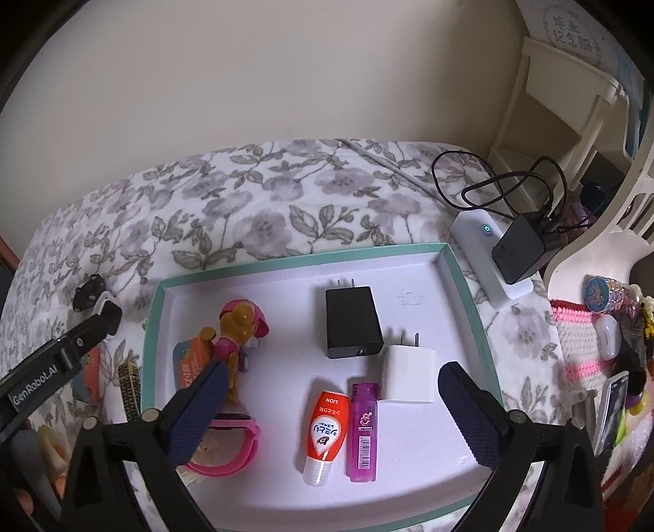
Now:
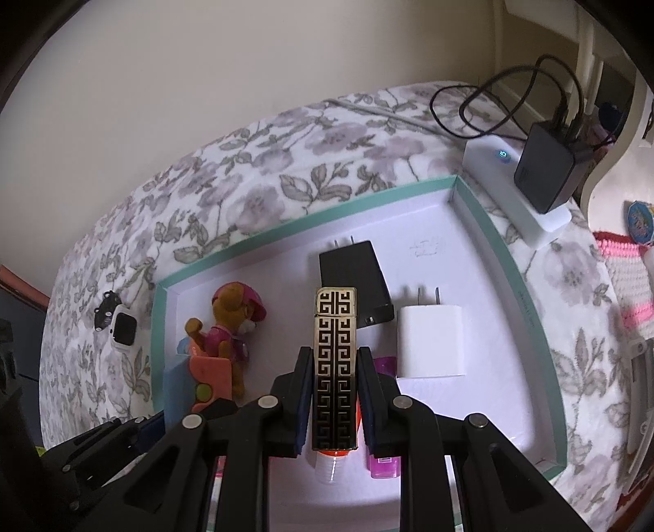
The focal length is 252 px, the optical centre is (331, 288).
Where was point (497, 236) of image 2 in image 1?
[470, 297]
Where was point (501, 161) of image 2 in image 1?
[484, 234]
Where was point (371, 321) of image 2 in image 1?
[360, 353]
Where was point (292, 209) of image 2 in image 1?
[298, 241]
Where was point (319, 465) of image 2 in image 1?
[307, 468]
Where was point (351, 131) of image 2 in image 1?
[359, 179]
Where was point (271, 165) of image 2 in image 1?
[281, 192]
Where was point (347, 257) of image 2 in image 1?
[349, 297]
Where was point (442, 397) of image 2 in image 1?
[411, 419]
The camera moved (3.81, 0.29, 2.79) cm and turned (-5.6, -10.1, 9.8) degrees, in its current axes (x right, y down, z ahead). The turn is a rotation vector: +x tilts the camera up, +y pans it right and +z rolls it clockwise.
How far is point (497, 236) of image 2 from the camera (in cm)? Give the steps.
Same point in image 1: (470, 297)
Lens distortion: too large to triangulate
Depth by eye ≈ 14.2 cm
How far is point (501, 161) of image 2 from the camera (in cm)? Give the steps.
Same point in image 1: (484, 234)
Lens distortion: too large to triangulate
Depth by eye ≈ 16.1 cm
